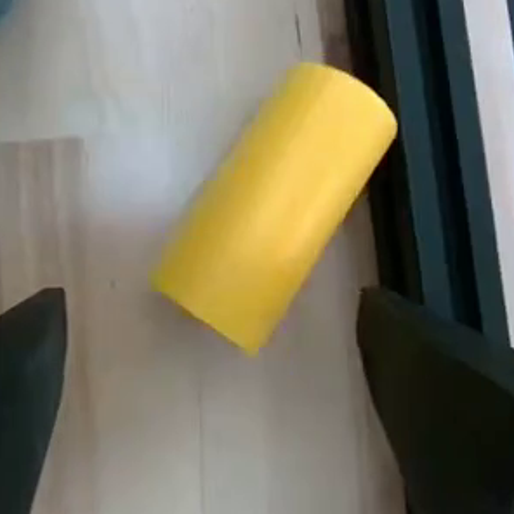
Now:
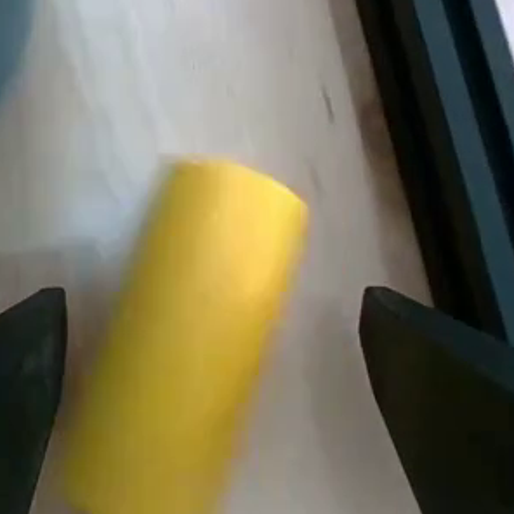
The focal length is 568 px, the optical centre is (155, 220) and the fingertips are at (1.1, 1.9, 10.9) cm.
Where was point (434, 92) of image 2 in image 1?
[386, 35]
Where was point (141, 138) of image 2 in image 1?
[129, 56]
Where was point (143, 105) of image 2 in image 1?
[133, 27]
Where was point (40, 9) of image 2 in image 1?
out of view
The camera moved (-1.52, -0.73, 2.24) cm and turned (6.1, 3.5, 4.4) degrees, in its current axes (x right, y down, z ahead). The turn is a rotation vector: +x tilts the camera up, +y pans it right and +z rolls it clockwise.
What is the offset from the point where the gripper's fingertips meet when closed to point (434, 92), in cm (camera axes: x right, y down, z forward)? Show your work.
Match in image 1: (386, 35)
Lens distortion: small
With the camera's turn undone = (386, 35) rotated by (-6.1, -3.5, -4.4) degrees = (329, 88)
Shift in x = 329 - 434 = -105 px
Pixels from centre = 329 - 155 = 174 px
Depth = (focal length · move right - pixels from centre · move ahead) / shift = (568 · (-1.52) - 174 · 2.24) / (-105) = (-863.36 - 389.76) / (-105) = -1253.12 / (-105) = 11.9 cm
Right of the camera = (x - centre x) · depth / focal length = (434 - 155) · 11.9 / 568 = 5.8 cm
Down from the camera = (y - centre y) · depth / focal length = (92 - 220) · 11.9 / 568 = -2.7 cm
From the fingertips = (right, down, depth) - fingertips = (5.8, -2.7, 11.9) - (1.1, 1.9, 10.9) = (4.7, -4.6, 1.0) cm
Between the fingers? no
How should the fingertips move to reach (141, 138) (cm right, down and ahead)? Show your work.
Match in image 1: (129, 56)
Lens distortion: small
With the camera's turn undone = (129, 56) rotated by (-6.1, -3.5, -4.4) degrees = (85, 123)
Shift in x = 85 - 141 = -56 px
Pixels from centre = 85 - 155 = -70 px
Depth = (focal length · move right - pixels from centre · move ahead) / shift = (568 · (-1.52) - (-70) · 2.24) / (-56) = (-863.36 - (-156.8)) / (-56) = -706.56 / (-56) = 12.6 cm
Right of the camera = (x - centre x) · depth / focal length = (141 - 155) · 12.6 / 568 = -0.3 cm
Down from the camera = (y - centre y) · depth / focal length = (138 - 220) · 12.6 / 568 = -1.8 cm
From the fingertips = (right, down, depth) - fingertips = (-0.3, -1.8, 12.6) - (1.1, 1.9, 10.9) = (-1.4, -3.7, 1.7) cm
Between the fingers? no
